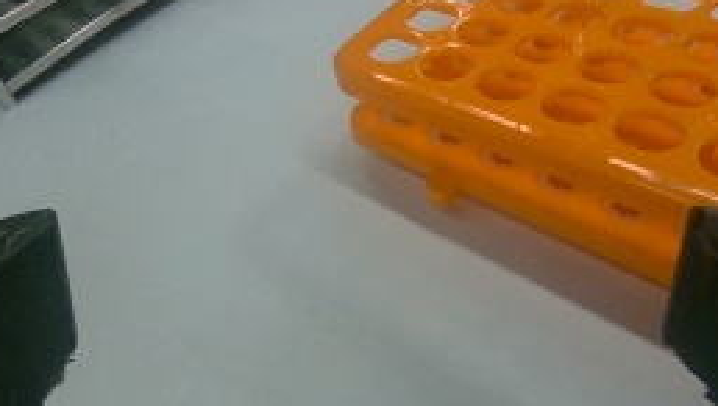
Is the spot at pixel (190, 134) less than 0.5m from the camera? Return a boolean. True
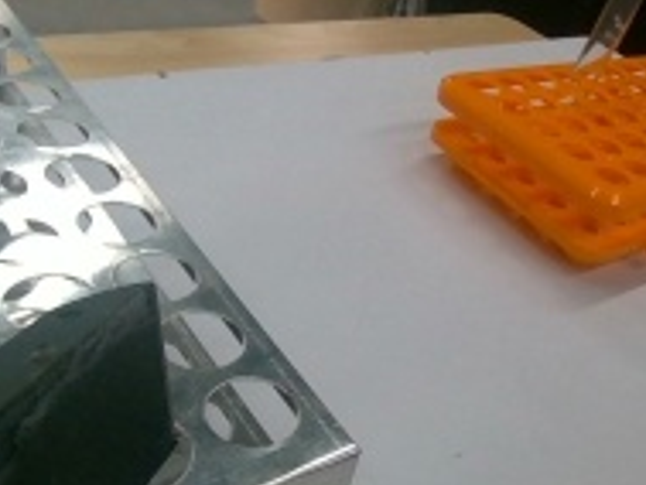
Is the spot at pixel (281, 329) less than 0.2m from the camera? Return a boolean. False
